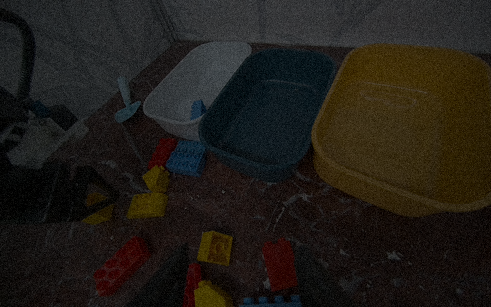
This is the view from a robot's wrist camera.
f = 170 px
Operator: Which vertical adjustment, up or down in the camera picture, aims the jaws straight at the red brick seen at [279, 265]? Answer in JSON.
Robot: {"answer": "down"}
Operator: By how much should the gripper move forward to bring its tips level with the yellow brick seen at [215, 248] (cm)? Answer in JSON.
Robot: {"answer_cm": 7.9}
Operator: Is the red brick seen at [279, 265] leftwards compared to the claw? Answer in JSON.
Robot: {"answer": false}
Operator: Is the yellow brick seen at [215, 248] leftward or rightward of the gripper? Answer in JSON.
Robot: {"answer": "left"}
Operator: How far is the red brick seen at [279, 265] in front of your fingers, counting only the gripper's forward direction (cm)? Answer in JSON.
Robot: {"answer_cm": 5.0}
